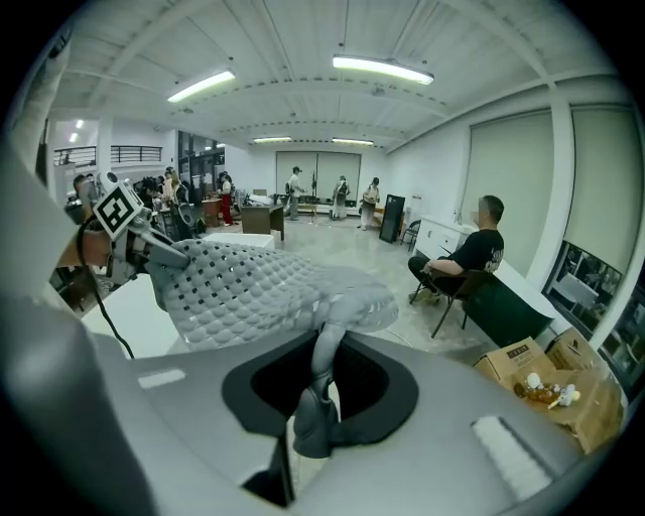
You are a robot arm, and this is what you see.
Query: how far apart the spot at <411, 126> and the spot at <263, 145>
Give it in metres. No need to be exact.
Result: 4.8 m
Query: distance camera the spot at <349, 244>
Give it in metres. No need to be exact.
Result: 3.0 m
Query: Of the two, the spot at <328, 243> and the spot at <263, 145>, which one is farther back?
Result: The spot at <263, 145>
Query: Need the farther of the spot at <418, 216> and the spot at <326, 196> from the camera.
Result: The spot at <326, 196>
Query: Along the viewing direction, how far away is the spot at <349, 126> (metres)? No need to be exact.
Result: 3.3 m
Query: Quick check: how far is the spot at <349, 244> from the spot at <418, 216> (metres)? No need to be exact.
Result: 1.8 m
